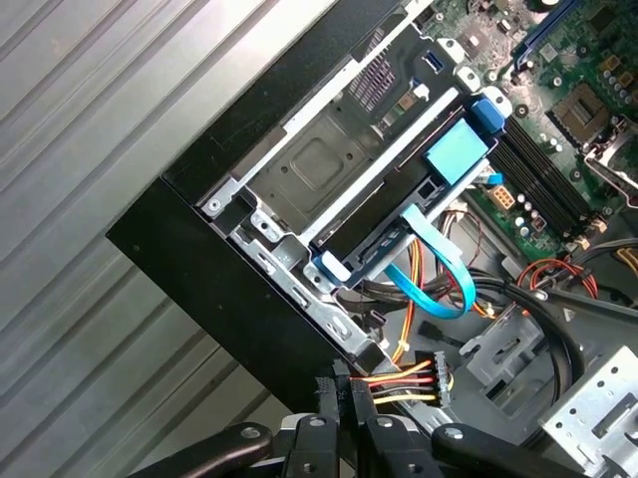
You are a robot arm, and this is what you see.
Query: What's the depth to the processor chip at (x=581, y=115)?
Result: 34.0 cm
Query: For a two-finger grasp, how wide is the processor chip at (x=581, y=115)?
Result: 4.2 cm
